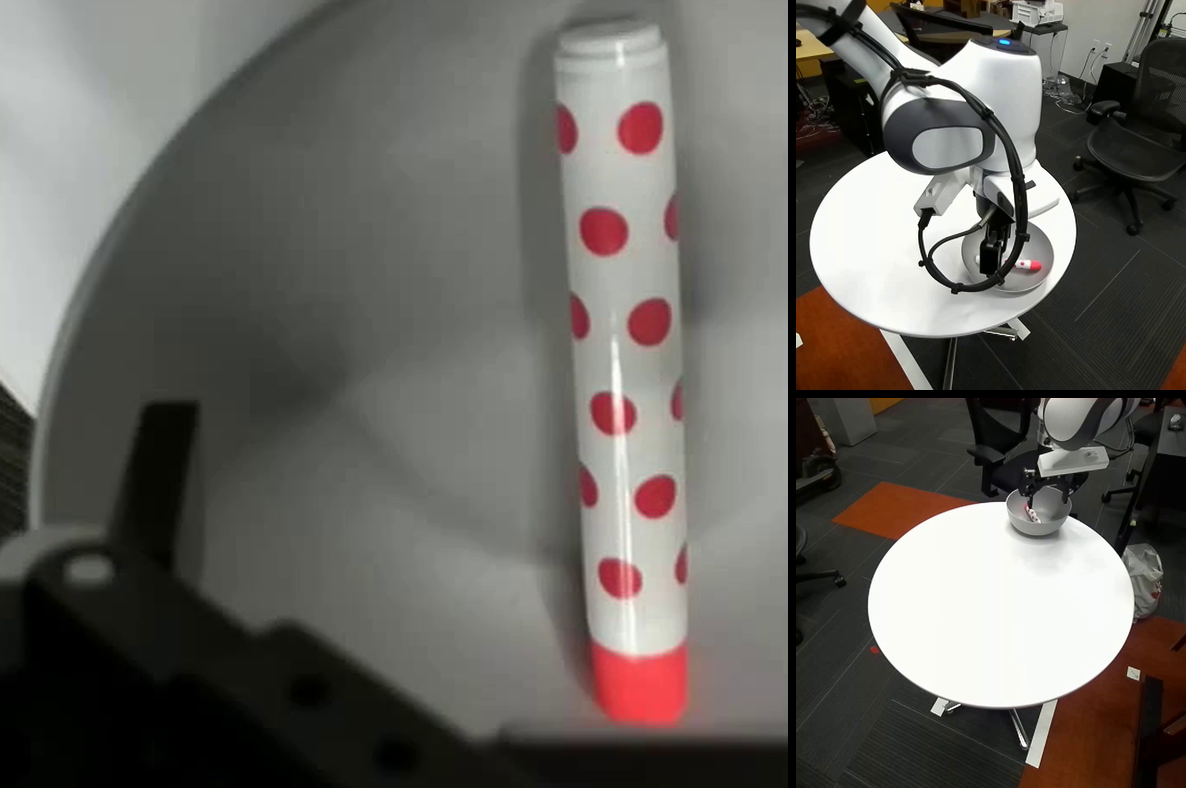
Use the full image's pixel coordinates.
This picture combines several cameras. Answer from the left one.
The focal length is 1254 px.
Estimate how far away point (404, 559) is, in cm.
23.2
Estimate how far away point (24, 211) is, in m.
0.22
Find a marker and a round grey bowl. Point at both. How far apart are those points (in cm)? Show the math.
Marker: pixel (630, 371), depth ≈ 21.0 cm
Round grey bowl: pixel (308, 286), depth ≈ 21.0 cm
Offset in the image plane ≈ 5.6 cm
Depth offset = 21.0 − 21.0 = 0.0 cm
Total distance = √(offset in the image plane² + depth offset²) = √(5.6² + 0.0²) = 5.6 cm
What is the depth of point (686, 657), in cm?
23.5
